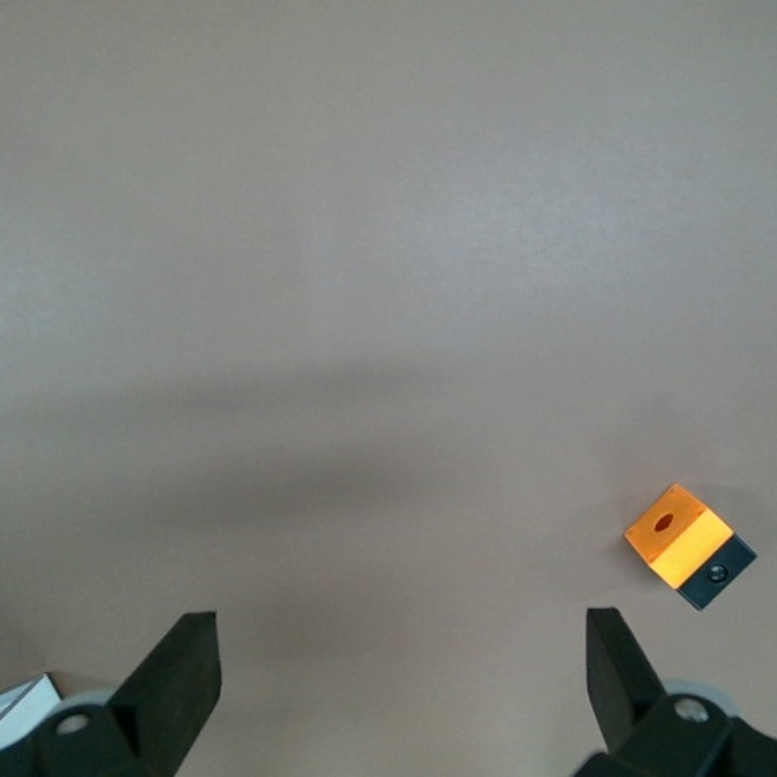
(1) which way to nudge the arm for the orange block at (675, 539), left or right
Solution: Hmm, right.
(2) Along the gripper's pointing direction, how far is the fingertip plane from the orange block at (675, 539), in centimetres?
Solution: About 36.0 cm, forward only.
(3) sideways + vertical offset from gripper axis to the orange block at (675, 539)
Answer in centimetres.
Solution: The gripper should go 21.3 cm right and 11.1 cm down.
